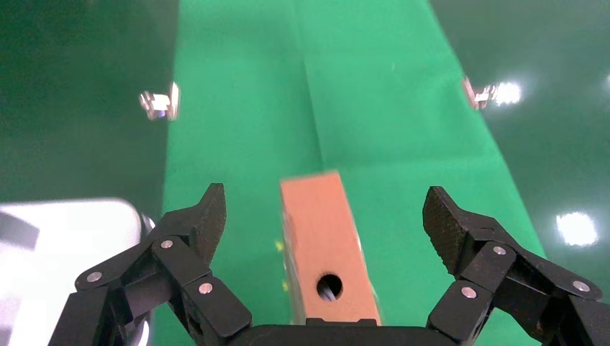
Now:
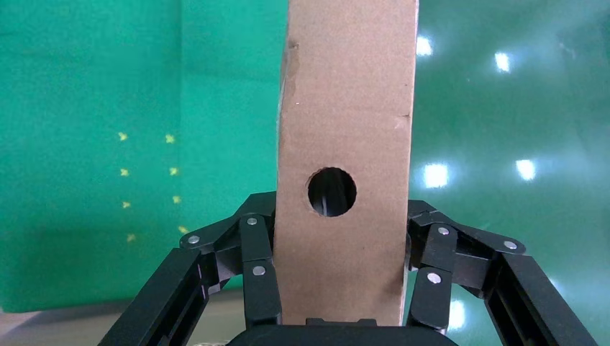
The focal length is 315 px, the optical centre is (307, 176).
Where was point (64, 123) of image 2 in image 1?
[219, 240]
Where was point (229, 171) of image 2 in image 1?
[389, 268]
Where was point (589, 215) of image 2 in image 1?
out of view
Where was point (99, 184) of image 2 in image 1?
[257, 301]
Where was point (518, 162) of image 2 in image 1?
out of view
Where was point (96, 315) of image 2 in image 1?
out of view
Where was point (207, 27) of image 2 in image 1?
[333, 121]
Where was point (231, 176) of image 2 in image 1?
[393, 273]
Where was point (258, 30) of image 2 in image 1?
[382, 112]
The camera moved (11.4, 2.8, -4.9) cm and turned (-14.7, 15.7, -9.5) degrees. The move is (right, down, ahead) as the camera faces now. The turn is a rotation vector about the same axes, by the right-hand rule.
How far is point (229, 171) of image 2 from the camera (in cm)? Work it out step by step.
In image 1: (389, 268)
Lens distortion: small
Without the rotation = (389, 268) rotated by (14.7, -15.7, 9.5) degrees = (291, 188)
Disparity in x = 291 - 229 = 62 px
Pixels from centre = 291 - 307 = -16 px
Depth = (focal length × move right - pixels from centre × move ahead) / disparity = (315 × 11.4 - (-16) × (-4.9)) / 62 = (3591 - 78.4) / 62 = 3512.6 / 62 = 56.7 cm
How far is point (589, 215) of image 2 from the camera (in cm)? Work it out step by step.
In image 1: out of view, so can't triangulate
Depth ≈ 78.8 cm
